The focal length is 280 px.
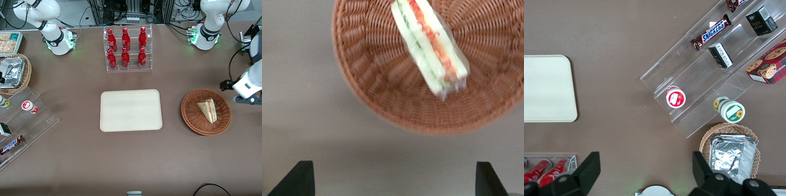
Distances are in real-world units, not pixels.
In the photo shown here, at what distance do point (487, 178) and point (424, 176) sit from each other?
16.05 inches

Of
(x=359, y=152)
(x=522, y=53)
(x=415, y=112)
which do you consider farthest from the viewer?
(x=359, y=152)

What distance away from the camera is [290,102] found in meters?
0.487

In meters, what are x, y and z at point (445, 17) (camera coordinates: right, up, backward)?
(0.075, 0.115, -0.379)

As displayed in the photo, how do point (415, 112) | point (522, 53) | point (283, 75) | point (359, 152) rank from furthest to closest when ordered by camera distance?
point (359, 152) → point (283, 75) → point (415, 112) → point (522, 53)

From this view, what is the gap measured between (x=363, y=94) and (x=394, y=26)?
109 mm

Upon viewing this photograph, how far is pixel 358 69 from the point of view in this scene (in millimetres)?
408

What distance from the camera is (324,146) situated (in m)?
0.515

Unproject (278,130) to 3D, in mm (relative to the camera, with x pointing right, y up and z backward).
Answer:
(-203, -55, -512)

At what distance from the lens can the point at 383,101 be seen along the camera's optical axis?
422 mm

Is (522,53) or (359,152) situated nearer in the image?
(522,53)

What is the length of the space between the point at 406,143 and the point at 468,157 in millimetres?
113

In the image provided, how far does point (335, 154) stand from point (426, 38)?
0.299 metres

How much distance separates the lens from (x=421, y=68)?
12.55 inches

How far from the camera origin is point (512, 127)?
0.456 meters

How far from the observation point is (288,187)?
0.127 metres

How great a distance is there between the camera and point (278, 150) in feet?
1.737

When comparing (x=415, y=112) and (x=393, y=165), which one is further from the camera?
(x=393, y=165)

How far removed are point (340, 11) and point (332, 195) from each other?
1.205 feet

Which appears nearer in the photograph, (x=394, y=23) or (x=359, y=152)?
(x=394, y=23)

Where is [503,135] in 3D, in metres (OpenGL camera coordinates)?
(0.192, -0.065, -0.464)

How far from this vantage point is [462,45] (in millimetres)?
397

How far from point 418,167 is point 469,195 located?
0.115m
